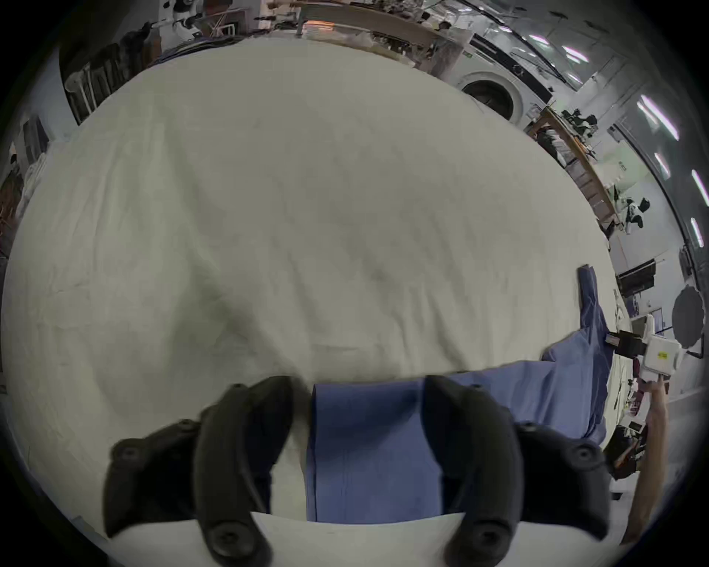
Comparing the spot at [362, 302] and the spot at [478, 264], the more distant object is the spot at [478, 264].
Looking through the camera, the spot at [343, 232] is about 5.5 inches away.
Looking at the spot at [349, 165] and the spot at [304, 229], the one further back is the spot at [349, 165].
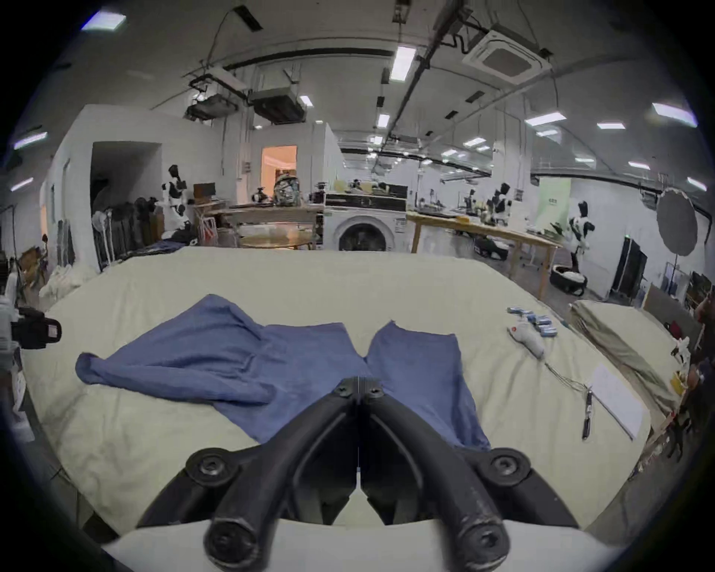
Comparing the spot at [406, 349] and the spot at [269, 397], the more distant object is the spot at [406, 349].
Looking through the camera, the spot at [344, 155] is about 283.5 inches away.
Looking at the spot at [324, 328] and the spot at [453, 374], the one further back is the spot at [324, 328].
